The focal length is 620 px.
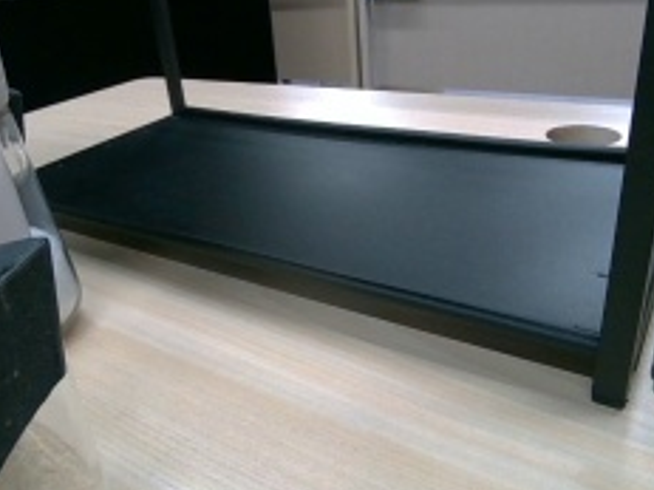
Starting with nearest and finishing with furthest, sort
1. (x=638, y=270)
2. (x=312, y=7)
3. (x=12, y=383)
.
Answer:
1. (x=12, y=383)
2. (x=638, y=270)
3. (x=312, y=7)

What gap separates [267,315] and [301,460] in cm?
6.8

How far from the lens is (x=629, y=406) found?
6.41 inches

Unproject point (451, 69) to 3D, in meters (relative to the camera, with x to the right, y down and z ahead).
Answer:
(0.279, -0.396, 1.385)

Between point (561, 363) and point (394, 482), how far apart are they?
0.206 feet

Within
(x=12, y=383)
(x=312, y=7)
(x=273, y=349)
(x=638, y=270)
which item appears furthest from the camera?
(x=312, y=7)

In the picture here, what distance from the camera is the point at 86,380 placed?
189 mm

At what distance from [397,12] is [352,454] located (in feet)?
4.464

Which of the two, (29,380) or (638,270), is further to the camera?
(638,270)

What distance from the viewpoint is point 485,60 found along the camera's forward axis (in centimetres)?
134.1

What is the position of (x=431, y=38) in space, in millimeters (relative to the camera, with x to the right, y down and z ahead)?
(234, -464, 1372)

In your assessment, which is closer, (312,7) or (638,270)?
(638,270)

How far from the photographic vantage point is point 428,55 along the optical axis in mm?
1394

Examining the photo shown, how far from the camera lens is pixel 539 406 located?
16.5 cm

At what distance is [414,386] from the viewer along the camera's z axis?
17.6cm

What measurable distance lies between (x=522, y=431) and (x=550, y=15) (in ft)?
4.114

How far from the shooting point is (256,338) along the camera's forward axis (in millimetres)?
207

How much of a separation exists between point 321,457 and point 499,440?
0.044 meters

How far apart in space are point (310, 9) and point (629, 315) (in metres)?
1.456

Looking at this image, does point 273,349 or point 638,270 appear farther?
point 273,349

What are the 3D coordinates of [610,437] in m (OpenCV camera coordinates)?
(0.068, 0.046, 0.154)

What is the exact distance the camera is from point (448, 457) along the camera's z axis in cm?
15.3

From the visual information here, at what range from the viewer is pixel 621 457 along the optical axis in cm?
14.9
